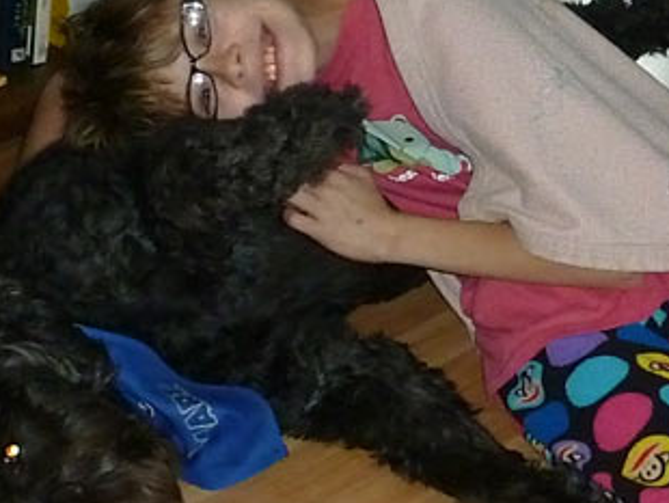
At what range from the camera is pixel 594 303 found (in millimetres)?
2194

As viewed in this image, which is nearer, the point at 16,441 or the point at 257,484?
the point at 16,441

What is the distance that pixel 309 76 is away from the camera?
215 cm

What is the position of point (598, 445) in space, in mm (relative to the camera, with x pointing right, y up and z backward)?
(299, -219, -2082)

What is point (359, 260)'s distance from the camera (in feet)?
7.20

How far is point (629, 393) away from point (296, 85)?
514 millimetres

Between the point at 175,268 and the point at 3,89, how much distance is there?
98 cm

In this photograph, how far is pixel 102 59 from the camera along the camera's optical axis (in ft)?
6.96

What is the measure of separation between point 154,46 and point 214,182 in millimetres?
179

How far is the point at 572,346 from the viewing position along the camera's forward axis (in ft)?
7.16

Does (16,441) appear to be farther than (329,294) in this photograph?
No

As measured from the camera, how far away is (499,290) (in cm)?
226

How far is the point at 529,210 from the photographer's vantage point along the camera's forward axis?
2134 millimetres

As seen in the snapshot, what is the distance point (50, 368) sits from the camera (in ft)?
6.45

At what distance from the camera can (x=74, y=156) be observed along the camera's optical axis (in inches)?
85.1

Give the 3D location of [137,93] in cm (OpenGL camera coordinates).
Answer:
(-22, 18, -210)

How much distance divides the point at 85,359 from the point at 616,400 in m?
0.60

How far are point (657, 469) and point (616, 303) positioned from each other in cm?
25

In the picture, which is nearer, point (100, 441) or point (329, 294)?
point (100, 441)

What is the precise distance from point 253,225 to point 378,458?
12.6 inches

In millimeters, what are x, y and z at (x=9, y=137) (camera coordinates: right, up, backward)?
(-526, 185, -3007)
